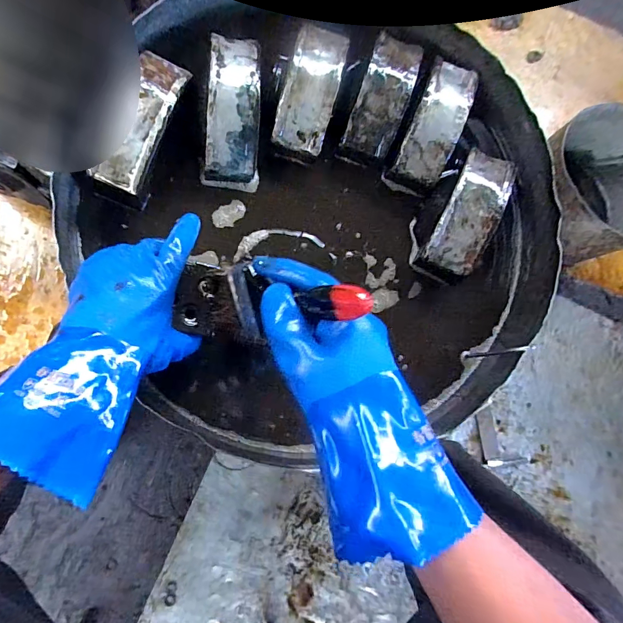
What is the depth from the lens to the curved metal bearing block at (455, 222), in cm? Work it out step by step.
Edge pixels: (494, 157), (425, 273)
Real size across the view ≈ 16.2 cm
Size in the image = √((494 - 425)² + (273 - 157)²) = 135 px
Focal length ≈ 390 px
Depth = focal length · real size / size in the image = 390 · 16.2 / 135 = 46.8 cm
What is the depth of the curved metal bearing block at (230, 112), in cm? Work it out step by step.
Edge pixels: (239, 39), (228, 189)
Real size across the view ≈ 17.8 cm
Size in the image = √((239 - 228)² + (189 - 39)²) = 150 px
Depth = focal length · real size / size in the image = 390 · 17.8 / 150 = 46.3 cm
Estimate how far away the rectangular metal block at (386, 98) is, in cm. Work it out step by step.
Edge pixels: (401, 41), (357, 162)
Real size across the view ≈ 15.8 cm
Size in the image = √((401 - 357)² + (162 - 41)²) = 129 px
Depth = focal length · real size / size in the image = 390 · 15.8 / 129 = 47.8 cm
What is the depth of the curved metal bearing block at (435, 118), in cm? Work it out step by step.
Edge pixels: (462, 67), (405, 192)
Real size across the view ≈ 16.9 cm
Size in the image = √((462 - 405)² + (192 - 67)²) = 137 px
Depth = focal length · real size / size in the image = 390 · 16.9 / 137 = 48.1 cm
